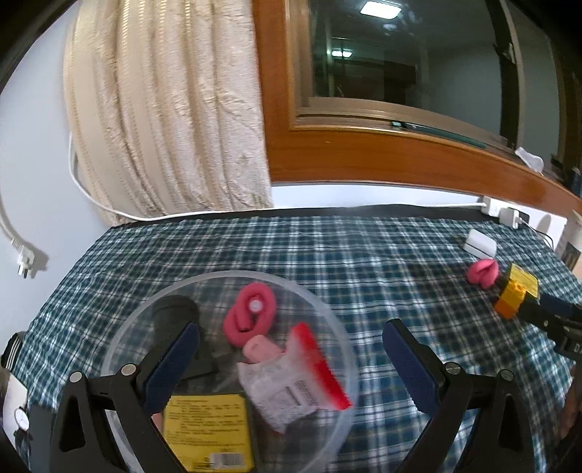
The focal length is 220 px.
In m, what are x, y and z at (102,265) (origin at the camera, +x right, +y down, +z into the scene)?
(-0.356, 0.018, 0.309)

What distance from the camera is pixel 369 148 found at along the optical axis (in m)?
0.366

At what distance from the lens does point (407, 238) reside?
1.114 feet

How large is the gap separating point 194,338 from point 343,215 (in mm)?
361

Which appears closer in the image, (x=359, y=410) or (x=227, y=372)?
(x=359, y=410)

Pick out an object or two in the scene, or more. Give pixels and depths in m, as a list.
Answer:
- yellow-labelled box [207,426]: 0.107 m
- pink coil [251,316]: 0.205 m
- pale pink roll [260,349]: 0.171 m
- red-and-white packet [291,381]: 0.121 m

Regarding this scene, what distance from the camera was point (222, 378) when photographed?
172 millimetres

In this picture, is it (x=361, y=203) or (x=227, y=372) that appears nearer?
(x=227, y=372)

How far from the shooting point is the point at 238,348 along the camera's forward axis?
198 mm

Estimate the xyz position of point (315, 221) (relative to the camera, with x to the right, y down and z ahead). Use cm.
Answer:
(4.1, -6.1, 39.6)

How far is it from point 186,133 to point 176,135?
0.019 m

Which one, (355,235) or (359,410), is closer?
(359,410)

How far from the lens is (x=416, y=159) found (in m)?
0.369

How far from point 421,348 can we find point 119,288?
1.212 ft

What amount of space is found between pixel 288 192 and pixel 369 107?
0.282m

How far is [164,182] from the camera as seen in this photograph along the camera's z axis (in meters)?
0.377

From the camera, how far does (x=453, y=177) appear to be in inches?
14.97

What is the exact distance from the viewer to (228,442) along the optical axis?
0.098 meters
